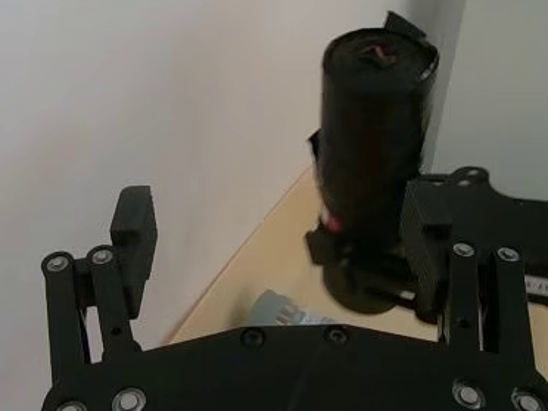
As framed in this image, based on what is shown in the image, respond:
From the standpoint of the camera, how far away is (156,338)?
38.7cm

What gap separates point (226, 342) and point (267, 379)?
14mm

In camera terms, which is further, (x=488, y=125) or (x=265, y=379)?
(x=488, y=125)

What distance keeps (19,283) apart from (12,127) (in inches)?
2.81

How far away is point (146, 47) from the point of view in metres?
0.292

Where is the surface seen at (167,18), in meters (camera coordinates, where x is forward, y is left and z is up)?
(0.300, 0.057, 0.100)

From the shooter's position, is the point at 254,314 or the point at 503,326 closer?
the point at 503,326

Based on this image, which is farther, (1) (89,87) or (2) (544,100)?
(2) (544,100)

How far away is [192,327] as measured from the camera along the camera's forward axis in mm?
413

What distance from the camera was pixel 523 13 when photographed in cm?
85.2

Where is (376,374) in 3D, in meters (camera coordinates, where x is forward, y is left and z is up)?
(0.123, -0.021, -0.034)

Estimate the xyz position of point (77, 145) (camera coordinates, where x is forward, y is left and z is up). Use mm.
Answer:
(262, 90, 28)

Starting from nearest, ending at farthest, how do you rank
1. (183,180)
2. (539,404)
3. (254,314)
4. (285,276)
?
(539,404), (183,180), (254,314), (285,276)

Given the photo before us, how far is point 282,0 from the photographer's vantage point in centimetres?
42.3

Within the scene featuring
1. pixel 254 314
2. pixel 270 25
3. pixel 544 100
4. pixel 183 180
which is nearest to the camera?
pixel 183 180

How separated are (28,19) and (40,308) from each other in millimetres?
132

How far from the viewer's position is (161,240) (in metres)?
0.363

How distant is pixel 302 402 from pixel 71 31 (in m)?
0.187

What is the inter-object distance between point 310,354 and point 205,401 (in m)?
0.024

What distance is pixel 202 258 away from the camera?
425 millimetres

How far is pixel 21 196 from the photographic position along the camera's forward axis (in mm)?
238

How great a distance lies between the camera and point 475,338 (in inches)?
5.49

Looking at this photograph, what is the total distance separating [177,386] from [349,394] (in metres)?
0.035
